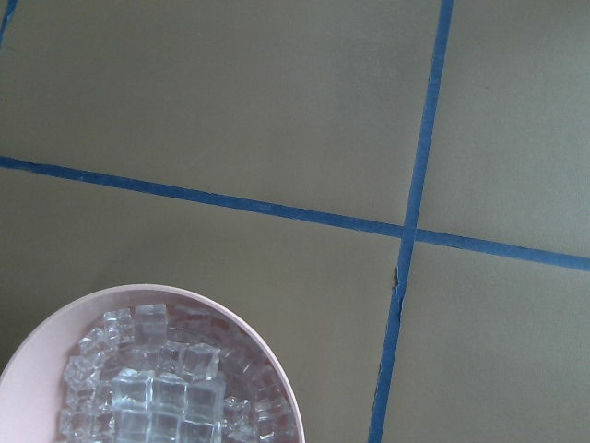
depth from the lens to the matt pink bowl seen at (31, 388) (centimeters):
29.1
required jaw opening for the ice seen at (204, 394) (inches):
1.0
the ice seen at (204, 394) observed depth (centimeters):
29.6
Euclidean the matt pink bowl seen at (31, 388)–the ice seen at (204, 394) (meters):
0.118
